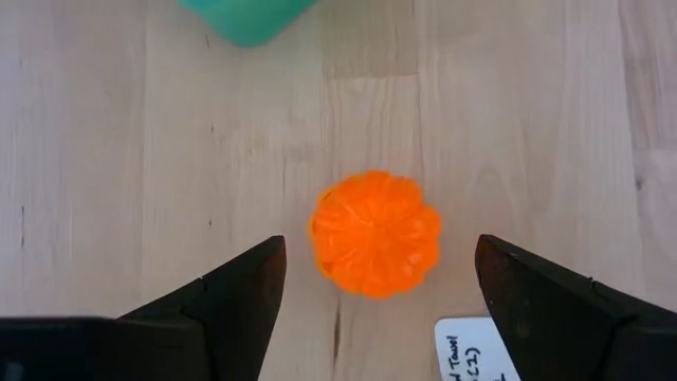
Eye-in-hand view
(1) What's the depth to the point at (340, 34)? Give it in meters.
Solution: 0.173 meters.
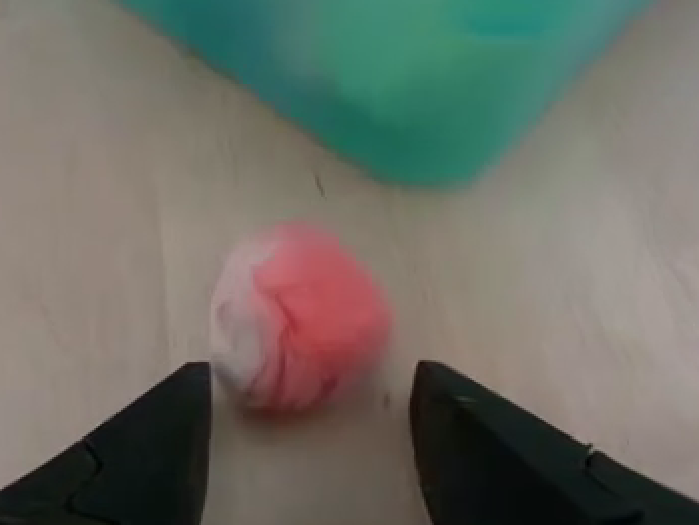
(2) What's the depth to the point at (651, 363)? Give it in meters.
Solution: 0.124 meters.
